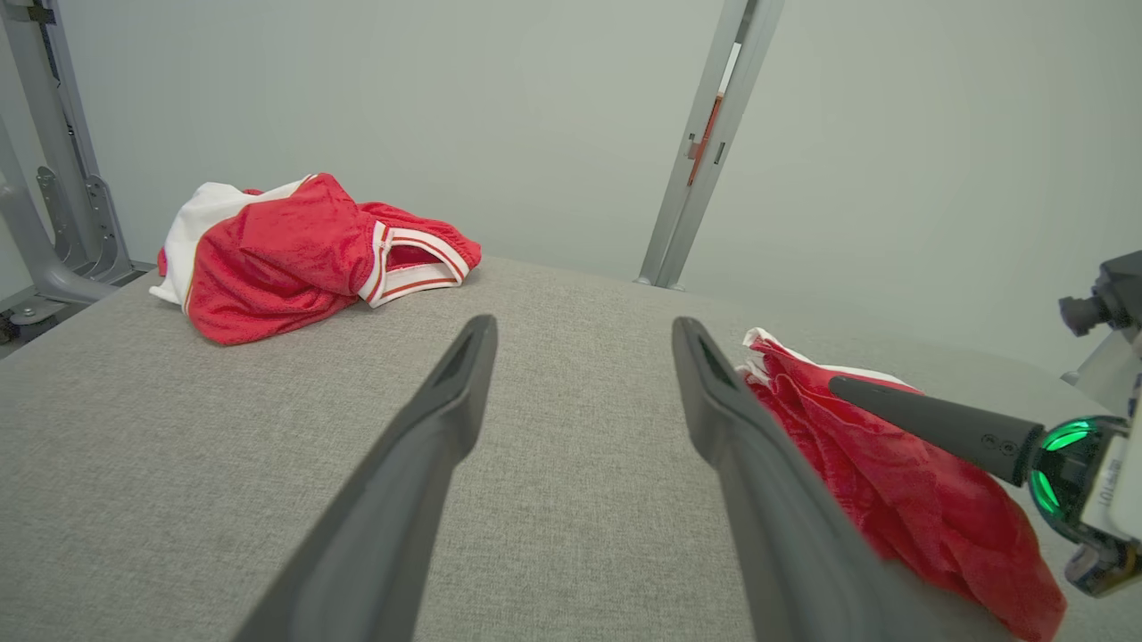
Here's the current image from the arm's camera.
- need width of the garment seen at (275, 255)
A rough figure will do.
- 11cm
